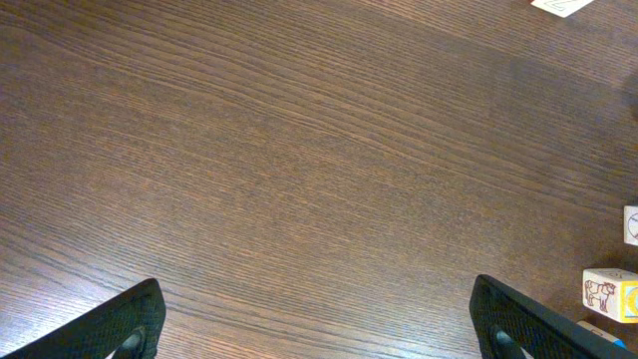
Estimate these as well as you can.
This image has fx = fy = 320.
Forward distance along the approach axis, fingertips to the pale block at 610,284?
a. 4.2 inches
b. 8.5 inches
a
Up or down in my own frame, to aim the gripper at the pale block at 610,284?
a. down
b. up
a
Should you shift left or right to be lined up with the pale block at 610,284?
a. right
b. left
a
